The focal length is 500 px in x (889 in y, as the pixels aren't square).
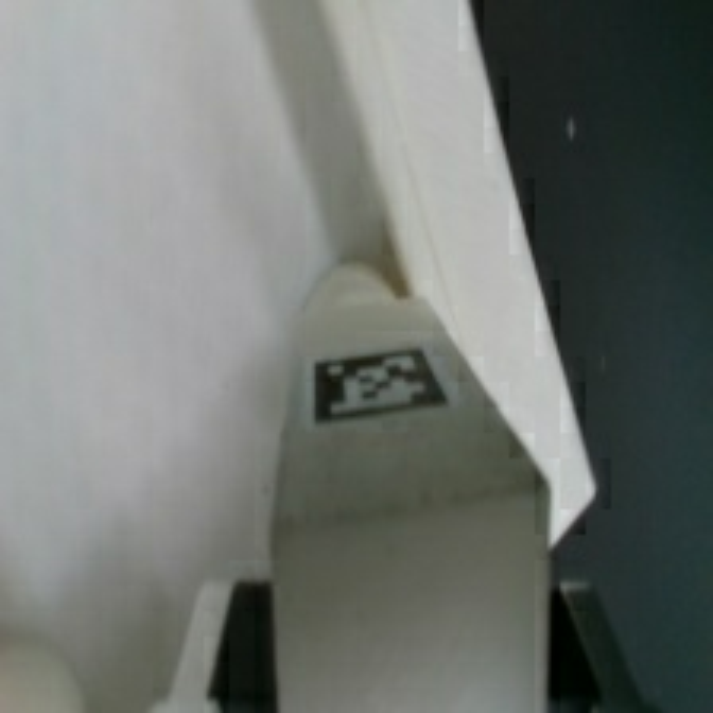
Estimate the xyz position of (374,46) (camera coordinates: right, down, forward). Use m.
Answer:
(0.003, -0.037, 0.109)

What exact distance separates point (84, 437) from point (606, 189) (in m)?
0.156

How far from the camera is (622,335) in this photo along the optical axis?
6.23 inches

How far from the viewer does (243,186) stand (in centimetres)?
13.5

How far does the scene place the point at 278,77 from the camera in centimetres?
13.2

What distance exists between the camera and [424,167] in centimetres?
11.4

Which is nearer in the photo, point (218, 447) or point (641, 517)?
point (218, 447)

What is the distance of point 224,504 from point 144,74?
0.227 feet

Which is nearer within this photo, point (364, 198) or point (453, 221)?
point (453, 221)

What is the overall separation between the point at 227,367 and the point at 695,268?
0.475 feet

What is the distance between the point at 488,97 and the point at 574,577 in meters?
0.102

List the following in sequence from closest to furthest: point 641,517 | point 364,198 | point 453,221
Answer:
point 453,221 < point 364,198 < point 641,517

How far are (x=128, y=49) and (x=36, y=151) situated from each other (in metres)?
0.028

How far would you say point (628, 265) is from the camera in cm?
15.5

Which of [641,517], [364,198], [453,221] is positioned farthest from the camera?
[641,517]

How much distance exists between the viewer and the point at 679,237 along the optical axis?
0.156 m

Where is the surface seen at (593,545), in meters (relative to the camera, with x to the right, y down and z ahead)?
(0.077, 0.036, 0.168)

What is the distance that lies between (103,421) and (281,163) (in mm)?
64

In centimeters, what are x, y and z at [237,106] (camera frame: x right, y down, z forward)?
(-3.3, -3.6, 13.2)

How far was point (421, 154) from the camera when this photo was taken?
0.114 m

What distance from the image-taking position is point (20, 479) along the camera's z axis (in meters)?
0.140

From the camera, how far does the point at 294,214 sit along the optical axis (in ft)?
0.452

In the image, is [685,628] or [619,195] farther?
[685,628]
